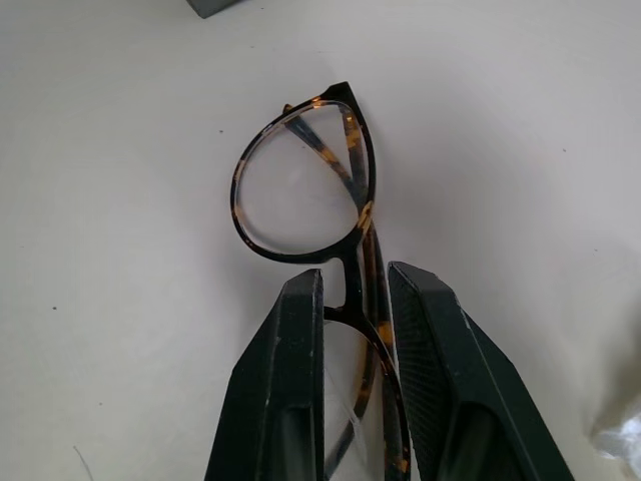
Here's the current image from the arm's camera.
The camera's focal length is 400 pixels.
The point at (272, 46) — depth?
about 15.8 cm
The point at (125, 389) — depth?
about 12.1 cm
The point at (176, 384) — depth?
about 12.3 cm
